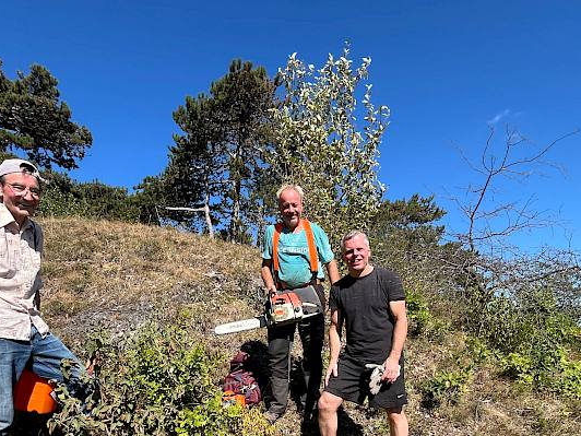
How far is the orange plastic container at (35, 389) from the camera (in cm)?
248.2
